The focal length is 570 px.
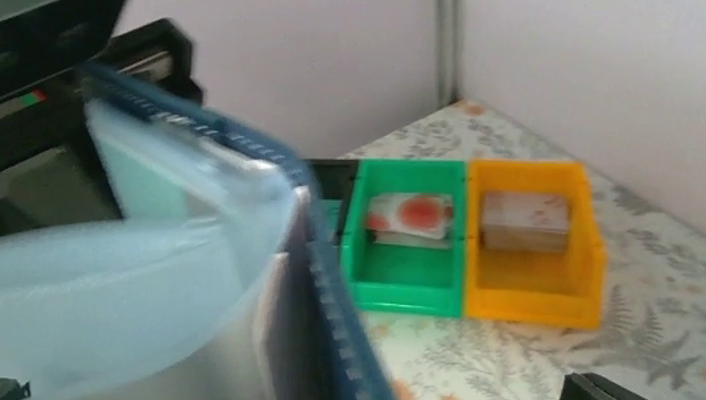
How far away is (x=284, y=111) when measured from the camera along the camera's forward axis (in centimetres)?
77.6

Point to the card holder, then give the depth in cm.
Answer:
(360, 361), 7.3 cm

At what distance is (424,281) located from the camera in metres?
0.63

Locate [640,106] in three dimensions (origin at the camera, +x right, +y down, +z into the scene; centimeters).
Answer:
(30.6, -10.1, 64.6)

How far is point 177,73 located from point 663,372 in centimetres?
52.1

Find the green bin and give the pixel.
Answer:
(404, 281)

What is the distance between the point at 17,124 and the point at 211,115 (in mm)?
73

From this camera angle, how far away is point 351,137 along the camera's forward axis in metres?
0.87

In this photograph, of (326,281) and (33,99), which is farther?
(33,99)

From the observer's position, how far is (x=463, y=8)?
81.9cm

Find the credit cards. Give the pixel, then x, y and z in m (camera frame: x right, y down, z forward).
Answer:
[409,215], at (0.063, 0.018, 0.661)

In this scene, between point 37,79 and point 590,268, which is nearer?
point 37,79

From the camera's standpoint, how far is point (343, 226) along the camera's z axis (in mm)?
597

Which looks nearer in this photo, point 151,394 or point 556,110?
point 151,394

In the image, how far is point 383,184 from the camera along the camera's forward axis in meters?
0.69

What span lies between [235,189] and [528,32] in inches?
27.96

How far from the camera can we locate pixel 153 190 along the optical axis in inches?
4.67

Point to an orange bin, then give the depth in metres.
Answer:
(532, 272), 0.628 metres

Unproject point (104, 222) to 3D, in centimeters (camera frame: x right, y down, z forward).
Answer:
(-6.2, 0.6, 13.5)

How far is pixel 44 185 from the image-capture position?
0.14 metres

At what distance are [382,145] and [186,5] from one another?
0.34 meters
